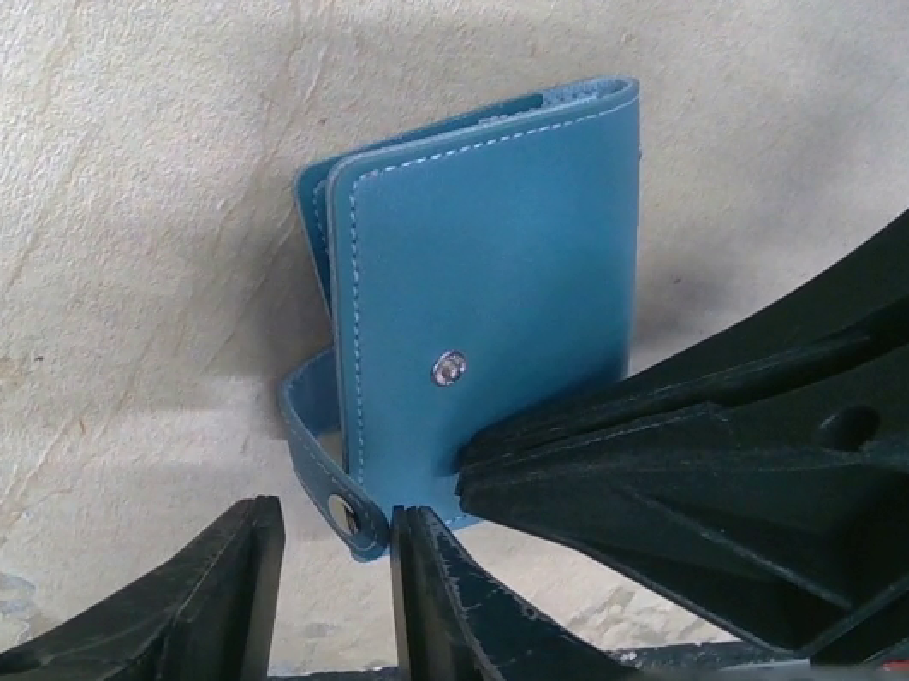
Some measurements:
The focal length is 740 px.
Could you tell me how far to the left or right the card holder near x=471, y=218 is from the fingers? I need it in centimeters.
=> right 2.6 cm
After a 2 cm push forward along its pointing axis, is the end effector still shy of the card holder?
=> yes
